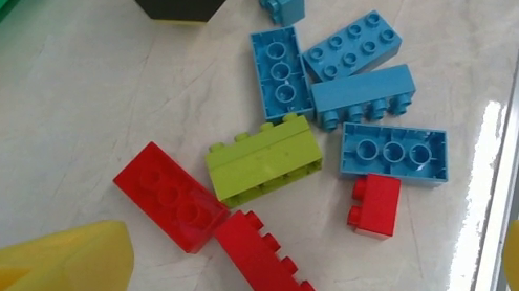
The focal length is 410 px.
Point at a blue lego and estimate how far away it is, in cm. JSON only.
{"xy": [367, 43], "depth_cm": 28.1}
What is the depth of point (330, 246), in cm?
24.8
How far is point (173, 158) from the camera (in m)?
0.27
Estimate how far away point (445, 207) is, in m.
0.26
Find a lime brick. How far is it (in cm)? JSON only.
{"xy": [269, 159], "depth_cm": 23.7}
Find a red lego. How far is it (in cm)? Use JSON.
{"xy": [165, 191], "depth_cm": 24.0}
